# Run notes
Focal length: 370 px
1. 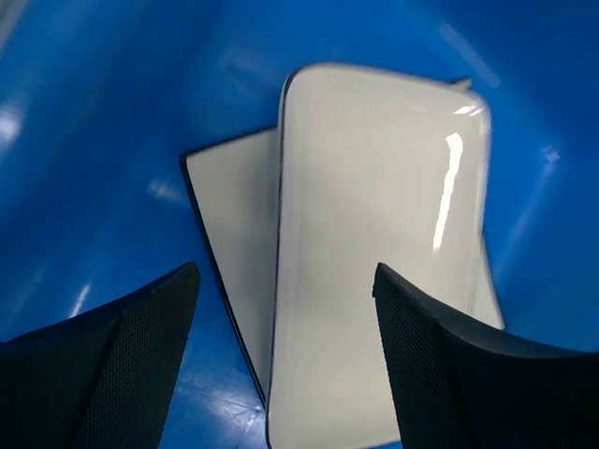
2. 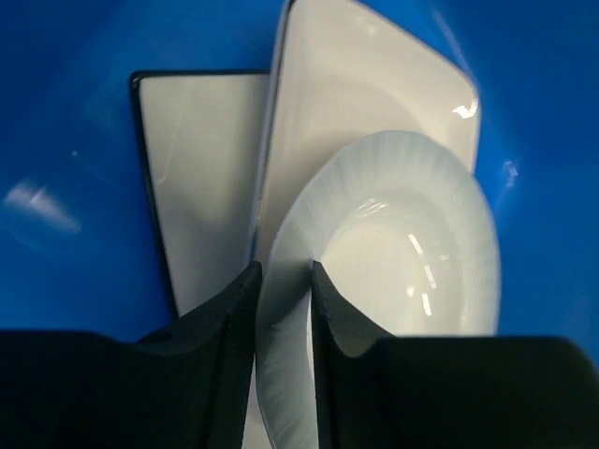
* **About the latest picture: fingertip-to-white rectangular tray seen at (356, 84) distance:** 9.9 centimeters
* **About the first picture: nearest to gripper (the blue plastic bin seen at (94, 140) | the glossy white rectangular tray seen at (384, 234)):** the glossy white rectangular tray
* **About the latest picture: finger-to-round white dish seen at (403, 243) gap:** 8.2 centimeters
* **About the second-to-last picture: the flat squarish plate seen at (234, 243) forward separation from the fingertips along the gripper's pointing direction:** 5.7 centimeters
